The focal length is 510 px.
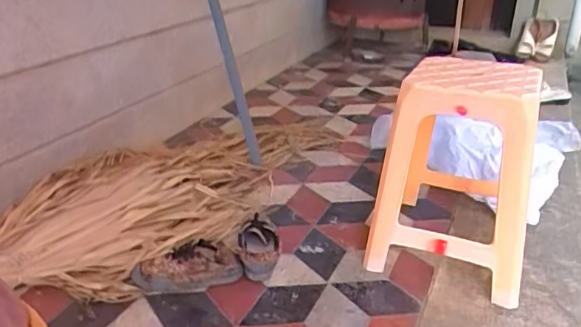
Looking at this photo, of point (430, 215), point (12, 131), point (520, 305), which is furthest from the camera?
point (430, 215)

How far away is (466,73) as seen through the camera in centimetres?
100.5

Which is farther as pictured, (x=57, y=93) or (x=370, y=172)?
(x=370, y=172)

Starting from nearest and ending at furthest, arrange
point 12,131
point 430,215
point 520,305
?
1. point 520,305
2. point 12,131
3. point 430,215

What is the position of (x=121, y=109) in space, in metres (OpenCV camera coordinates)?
(-0.512, -0.164, 1.538)

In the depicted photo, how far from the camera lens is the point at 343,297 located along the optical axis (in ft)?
3.589

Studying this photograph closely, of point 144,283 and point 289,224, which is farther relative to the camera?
point 289,224

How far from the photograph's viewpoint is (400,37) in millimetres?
2431

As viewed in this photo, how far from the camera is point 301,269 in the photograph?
1164 mm

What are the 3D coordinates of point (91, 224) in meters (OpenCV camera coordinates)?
(-0.486, 0.151, 1.243)

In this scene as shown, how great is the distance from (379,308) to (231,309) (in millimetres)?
308

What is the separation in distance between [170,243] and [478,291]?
27.73 inches

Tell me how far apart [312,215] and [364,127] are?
57.6 cm

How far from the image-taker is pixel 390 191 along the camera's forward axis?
135.0cm

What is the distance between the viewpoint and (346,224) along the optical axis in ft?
4.285

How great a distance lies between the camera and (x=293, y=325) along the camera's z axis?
1.012m

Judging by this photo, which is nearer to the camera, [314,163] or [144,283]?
[144,283]

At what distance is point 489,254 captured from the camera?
3.433 feet

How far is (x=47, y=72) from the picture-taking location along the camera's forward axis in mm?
1299

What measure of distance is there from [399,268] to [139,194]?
68.0cm

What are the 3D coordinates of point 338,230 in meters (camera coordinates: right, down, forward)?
(0.120, 0.170, 1.281)

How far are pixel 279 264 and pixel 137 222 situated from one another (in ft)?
1.234

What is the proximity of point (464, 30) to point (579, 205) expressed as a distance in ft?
4.970
